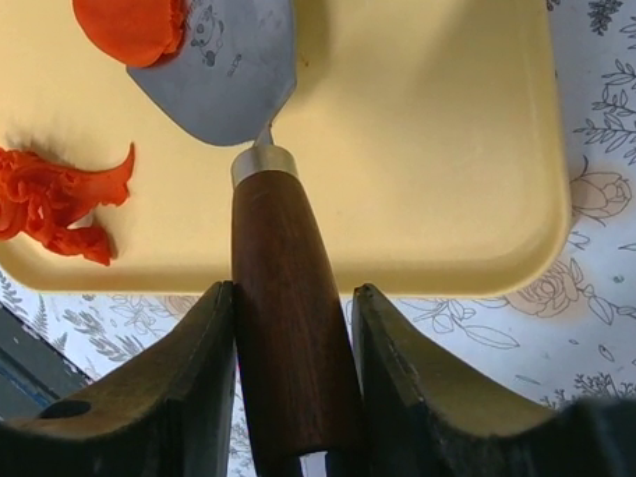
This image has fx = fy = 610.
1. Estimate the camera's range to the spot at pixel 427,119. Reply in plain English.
The spot at pixel 427,119 is at a depth of 8 inches.
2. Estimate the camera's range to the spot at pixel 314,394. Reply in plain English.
The spot at pixel 314,394 is at a depth of 4 inches.
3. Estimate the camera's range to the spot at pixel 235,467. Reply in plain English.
The spot at pixel 235,467 is at a depth of 14 inches.
